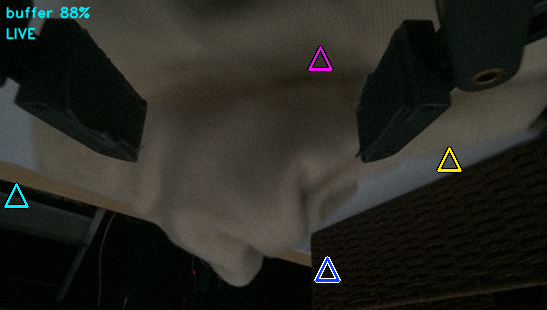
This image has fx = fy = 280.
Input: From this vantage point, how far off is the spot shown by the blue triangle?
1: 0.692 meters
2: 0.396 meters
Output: 2: 0.396 meters
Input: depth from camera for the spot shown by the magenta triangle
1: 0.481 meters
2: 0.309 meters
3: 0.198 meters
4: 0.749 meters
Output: 3: 0.198 meters
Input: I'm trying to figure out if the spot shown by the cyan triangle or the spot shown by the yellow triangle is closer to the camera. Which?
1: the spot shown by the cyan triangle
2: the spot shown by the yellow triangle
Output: 2: the spot shown by the yellow triangle
